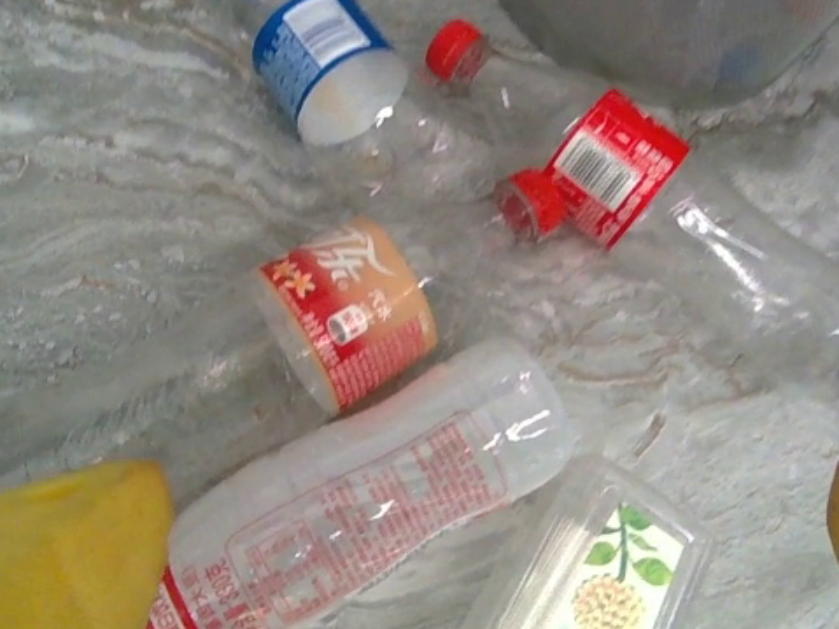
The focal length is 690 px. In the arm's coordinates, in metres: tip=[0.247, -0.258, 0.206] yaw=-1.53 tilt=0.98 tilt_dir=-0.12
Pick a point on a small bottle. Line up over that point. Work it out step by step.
Small bottle: at (783, 307)
Spot straight below the gripper: (389, 570)
Error right in the picture ≈ 0.158 m
Error up in the picture ≈ 0.103 m
Picture right, in the arm's axes = (cos(yaw), sin(yaw)) = (cos(-1.53), sin(-1.53)) = (0.041, -0.999)
Picture up, in the arm's axes = (-sin(yaw), cos(yaw)) = (0.999, 0.041)
Move = error right × picture right + error up × picture up = 0.158 × (0.041, -0.999) + 0.103 × (0.999, 0.041) = (0.109, -0.154) m
New position = tip + move = (0.247, -0.258) + (0.109, -0.154) = (0.356, -0.412) m
Length of the move = √(0.109² + (-0.154)²) = 0.189 m
Lined up before the move (within 0.02 m)? 0.189 ≥ 0.02, so no
